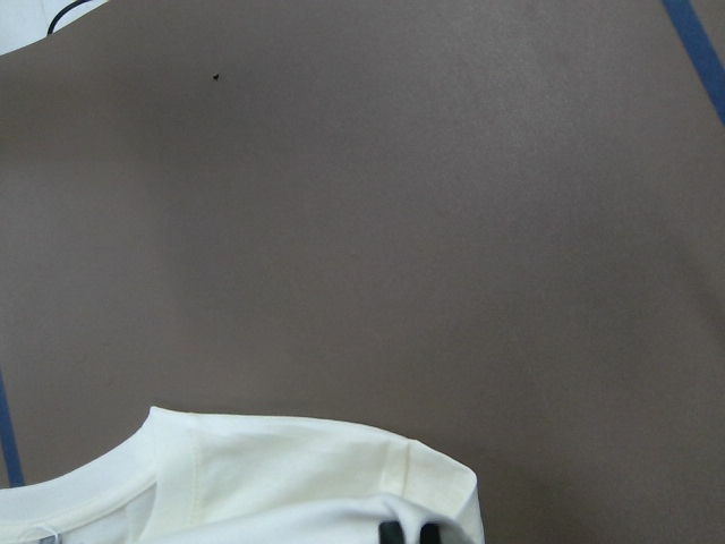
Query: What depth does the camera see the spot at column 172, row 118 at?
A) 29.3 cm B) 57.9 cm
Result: A)
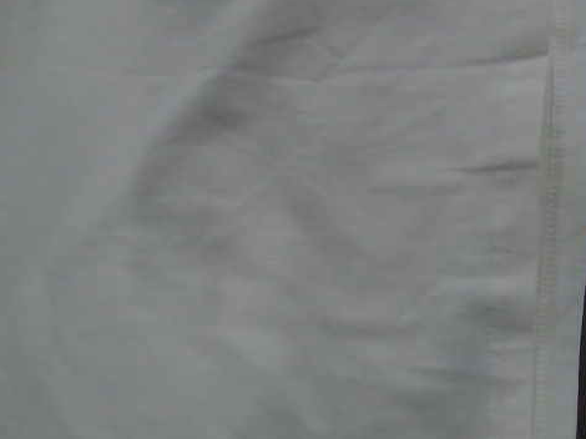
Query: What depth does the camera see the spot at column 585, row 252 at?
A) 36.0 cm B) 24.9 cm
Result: B)
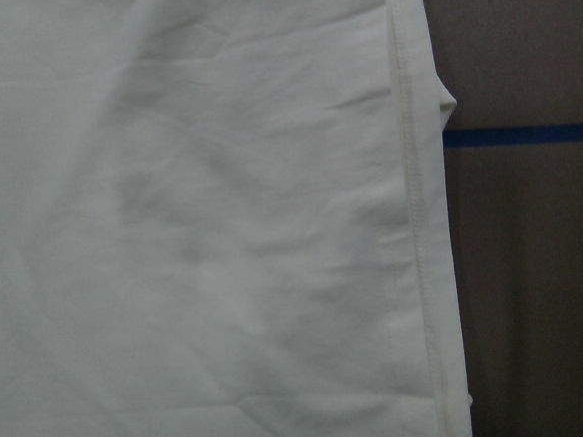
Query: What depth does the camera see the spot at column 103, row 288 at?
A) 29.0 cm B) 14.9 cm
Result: A)
